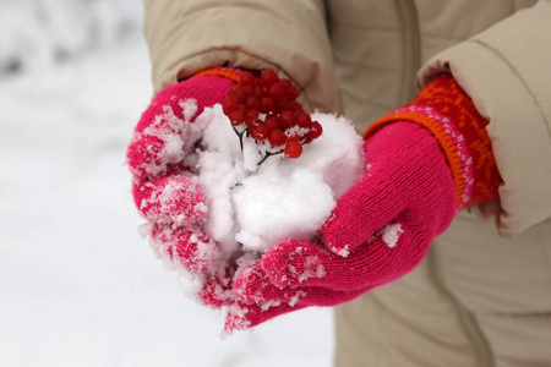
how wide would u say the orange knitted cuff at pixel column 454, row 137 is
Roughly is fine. 8 centimetres
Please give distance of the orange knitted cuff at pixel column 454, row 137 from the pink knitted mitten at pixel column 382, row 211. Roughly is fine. 7 centimetres
